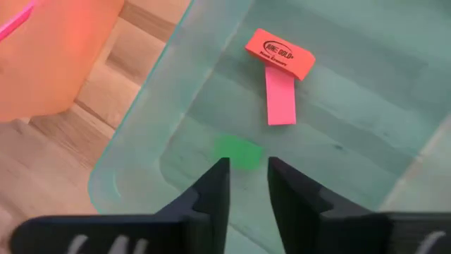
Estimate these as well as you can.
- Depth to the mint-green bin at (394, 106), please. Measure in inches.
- Roughly 6.6 inches.
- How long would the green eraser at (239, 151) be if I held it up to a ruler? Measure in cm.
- My estimate is 3.9 centimeters.
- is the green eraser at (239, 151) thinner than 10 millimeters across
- No.
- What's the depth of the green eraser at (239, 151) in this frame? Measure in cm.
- The depth is 18.9 centimeters.
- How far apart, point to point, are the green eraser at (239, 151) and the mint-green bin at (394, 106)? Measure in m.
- Roughly 0.122 meters in a straight line.
